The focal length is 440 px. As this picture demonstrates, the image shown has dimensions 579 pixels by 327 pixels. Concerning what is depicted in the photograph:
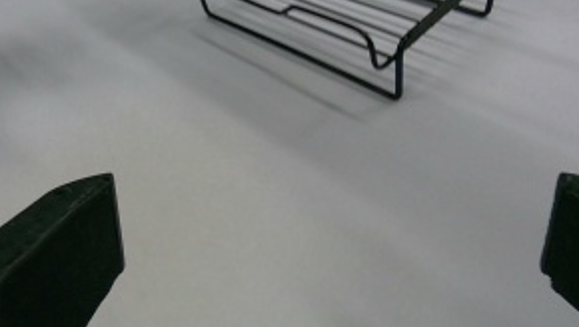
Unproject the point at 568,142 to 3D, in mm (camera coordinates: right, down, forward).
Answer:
(145, -11, 224)

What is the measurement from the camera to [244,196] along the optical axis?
0.778 ft

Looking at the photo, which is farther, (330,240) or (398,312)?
(330,240)

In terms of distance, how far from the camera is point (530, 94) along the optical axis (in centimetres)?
25.0

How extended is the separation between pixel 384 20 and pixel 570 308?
226 millimetres

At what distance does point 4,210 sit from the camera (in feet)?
0.85

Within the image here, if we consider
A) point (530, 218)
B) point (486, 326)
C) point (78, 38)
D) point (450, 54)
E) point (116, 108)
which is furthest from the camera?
point (78, 38)

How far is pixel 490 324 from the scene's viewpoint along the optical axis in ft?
0.57

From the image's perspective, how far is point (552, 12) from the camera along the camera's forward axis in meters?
0.29

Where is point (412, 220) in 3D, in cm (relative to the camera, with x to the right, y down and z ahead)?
(5.9, 2.7, 21.0)

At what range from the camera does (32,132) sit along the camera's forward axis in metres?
0.31

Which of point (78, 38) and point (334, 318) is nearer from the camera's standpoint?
point (334, 318)

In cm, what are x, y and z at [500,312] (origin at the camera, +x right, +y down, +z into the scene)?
(8.5, 6.0, 17.6)

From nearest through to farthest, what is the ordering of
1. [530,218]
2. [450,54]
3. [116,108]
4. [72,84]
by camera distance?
[530,218] < [450,54] < [116,108] < [72,84]

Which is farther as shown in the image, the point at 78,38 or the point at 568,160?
the point at 78,38

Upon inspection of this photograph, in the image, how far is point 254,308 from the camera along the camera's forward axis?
0.638ft

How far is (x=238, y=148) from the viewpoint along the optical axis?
261 mm

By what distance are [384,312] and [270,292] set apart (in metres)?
0.05

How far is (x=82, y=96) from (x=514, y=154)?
293 millimetres

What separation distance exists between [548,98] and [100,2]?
39.9 centimetres

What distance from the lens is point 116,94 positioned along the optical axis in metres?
0.32

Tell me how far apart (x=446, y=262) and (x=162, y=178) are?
16.1cm

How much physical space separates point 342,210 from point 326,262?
0.03 meters
